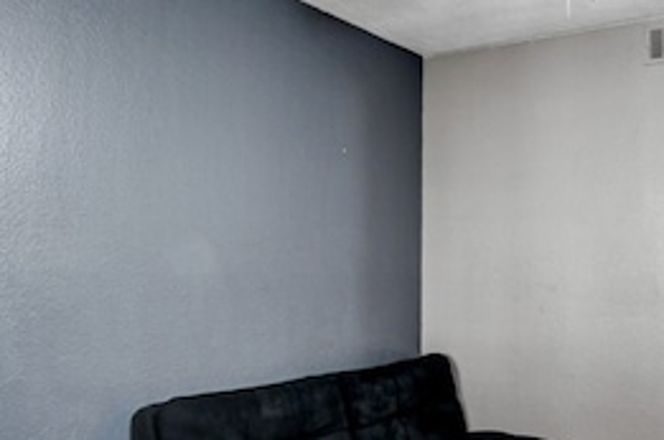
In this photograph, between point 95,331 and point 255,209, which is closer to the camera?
point 95,331

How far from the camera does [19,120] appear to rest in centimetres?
265

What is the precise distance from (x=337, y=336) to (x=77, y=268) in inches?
54.6

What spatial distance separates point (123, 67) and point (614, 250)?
2334 mm

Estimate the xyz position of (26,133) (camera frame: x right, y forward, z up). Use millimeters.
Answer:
(-951, 2668, 261)

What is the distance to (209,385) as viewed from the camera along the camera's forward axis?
3.14 metres

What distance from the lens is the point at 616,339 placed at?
11.7 ft

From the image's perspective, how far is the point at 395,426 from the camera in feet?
11.8

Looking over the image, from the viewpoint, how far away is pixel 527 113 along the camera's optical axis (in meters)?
4.00

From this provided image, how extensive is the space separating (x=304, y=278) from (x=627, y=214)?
1.60 m

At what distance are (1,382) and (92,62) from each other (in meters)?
1.13

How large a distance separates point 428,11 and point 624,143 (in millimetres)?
1144

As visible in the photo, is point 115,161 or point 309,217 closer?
point 115,161

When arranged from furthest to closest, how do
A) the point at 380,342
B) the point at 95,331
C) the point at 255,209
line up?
the point at 380,342 > the point at 255,209 > the point at 95,331

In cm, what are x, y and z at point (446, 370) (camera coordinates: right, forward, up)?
(64, 405, -83)

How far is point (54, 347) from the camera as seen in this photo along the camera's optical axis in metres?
2.68

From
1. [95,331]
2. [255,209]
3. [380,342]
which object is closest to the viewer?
[95,331]

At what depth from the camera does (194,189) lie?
10.4ft

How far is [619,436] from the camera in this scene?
3505 mm

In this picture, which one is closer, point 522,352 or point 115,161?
point 115,161

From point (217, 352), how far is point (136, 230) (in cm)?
61

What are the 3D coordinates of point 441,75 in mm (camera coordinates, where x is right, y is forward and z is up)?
(645, 4373, 812)

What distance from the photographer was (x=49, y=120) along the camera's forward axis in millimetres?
2733
